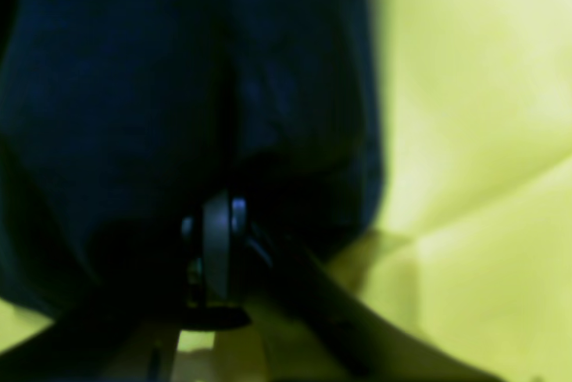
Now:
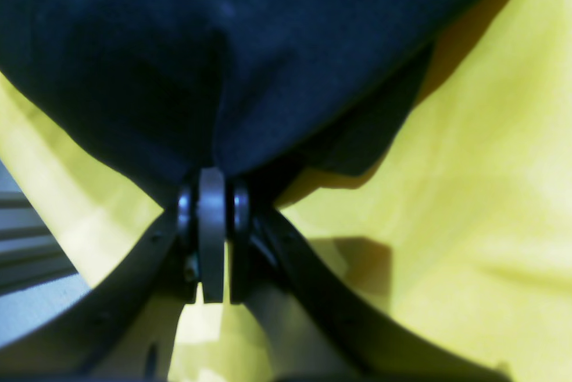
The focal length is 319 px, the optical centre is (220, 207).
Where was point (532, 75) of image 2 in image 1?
hidden
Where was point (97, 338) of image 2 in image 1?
on the gripper
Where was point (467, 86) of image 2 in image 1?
hidden
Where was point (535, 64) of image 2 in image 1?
hidden
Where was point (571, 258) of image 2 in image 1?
out of view
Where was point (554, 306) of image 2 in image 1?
out of view
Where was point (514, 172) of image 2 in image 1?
out of view
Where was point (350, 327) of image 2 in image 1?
on the gripper
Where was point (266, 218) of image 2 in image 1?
on the gripper
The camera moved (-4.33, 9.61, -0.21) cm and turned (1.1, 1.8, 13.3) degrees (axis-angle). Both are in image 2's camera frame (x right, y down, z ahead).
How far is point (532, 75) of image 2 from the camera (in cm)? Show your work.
In image 1: hidden, so can't triangulate
Estimated depth: about 12.4 cm
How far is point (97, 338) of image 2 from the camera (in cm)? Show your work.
In image 1: it moves with the camera, so can't triangulate
Estimated depth: about 5.2 cm
